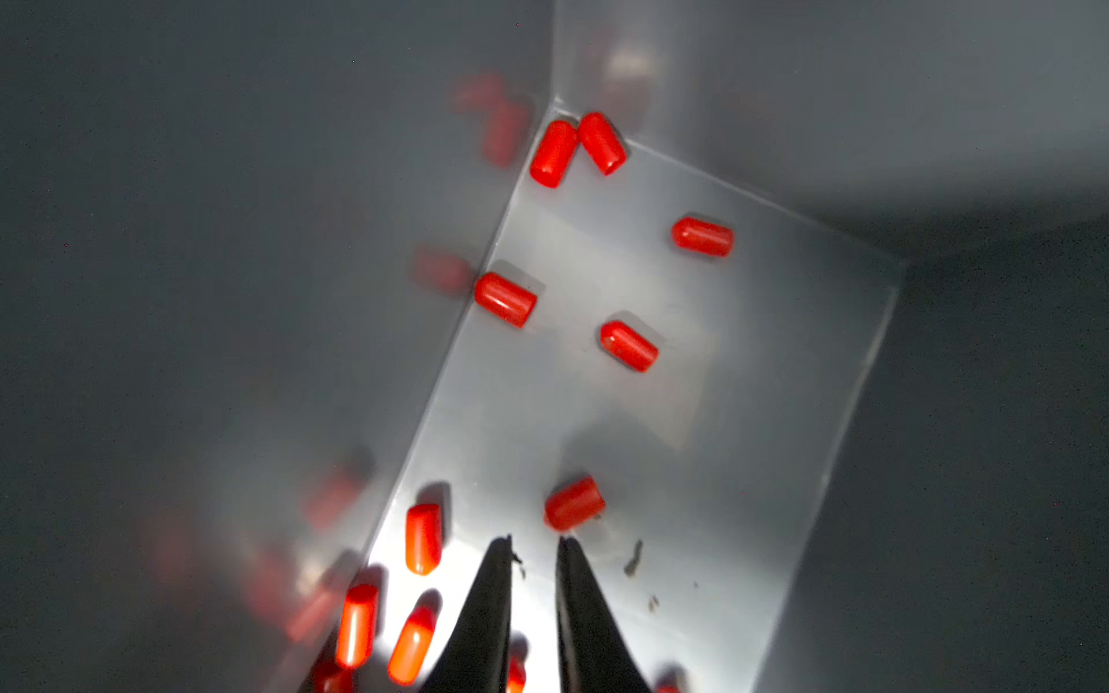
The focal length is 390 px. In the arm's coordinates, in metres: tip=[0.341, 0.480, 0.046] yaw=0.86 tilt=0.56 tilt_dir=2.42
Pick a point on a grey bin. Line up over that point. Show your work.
Grey bin: at (914, 564)
Where the gripper would land: (540, 526)
Offset right in the image ~ 0.094 m
Offset up in the image ~ -0.001 m
Image right, in the arm's axes = (cos(yaw), sin(yaw)) = (cos(0.86), sin(0.86)) = (0.652, 0.758)
Image up, in the arm's axes = (-sin(yaw), cos(yaw)) = (-0.758, 0.652)
Move = offset right * image right + offset up * image up = 0.094 * (0.652, 0.758) + (-0.001) * (-0.758, 0.652) = (0.062, 0.071) m
Goal = tip + move = (0.341, 0.480) + (0.062, 0.071) = (0.403, 0.551) m
Length of the move = sqrt(0.062**2 + 0.071**2) = 0.094 m
Lined up before moving (within 0.02 m)? 0.094 >= 0.02, so no
